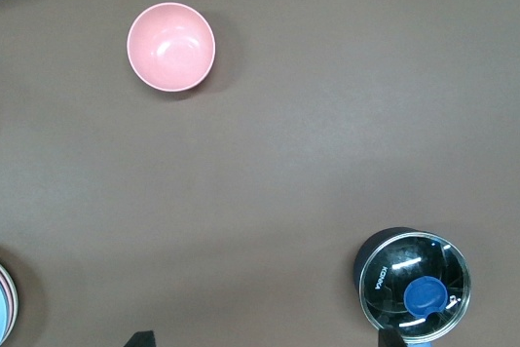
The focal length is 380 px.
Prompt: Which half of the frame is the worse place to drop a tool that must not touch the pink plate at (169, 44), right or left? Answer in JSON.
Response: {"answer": "left"}

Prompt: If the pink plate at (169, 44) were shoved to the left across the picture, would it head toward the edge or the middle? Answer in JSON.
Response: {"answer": "the edge"}

